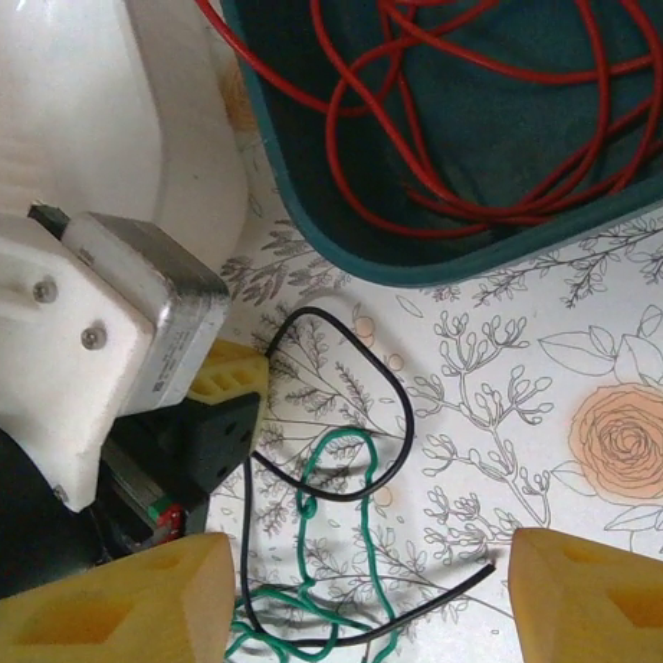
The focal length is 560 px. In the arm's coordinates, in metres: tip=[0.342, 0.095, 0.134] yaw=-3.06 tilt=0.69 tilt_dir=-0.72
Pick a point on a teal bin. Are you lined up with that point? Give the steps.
Teal bin: pixel (376, 245)
Where the gripper would land if lowered vertically: (539, 453)
Gap right in the image ≈ -0.037 m
Gap up in the image ≈ 0.069 m
Image right, in the arm's axes = (cos(yaw), sin(yaw)) = (cos(-3.06), sin(-3.06)) = (-0.997, -0.082)
Image up, in the arm's axes = (-sin(yaw), cos(yaw)) = (0.082, -0.997)
Move = gap right × image right + gap up × image up = -0.037 × (-0.997, -0.082) + 0.069 × (0.082, -0.997) = (0.043, -0.066) m
Target = tip + move = (0.342, 0.095) + (0.043, -0.066) = (0.385, 0.029) m
Distance to move = √(0.043² + (-0.066)²) = 0.079 m
Lined up (within 0.02 m)? 0.079 ≥ 0.02, so no
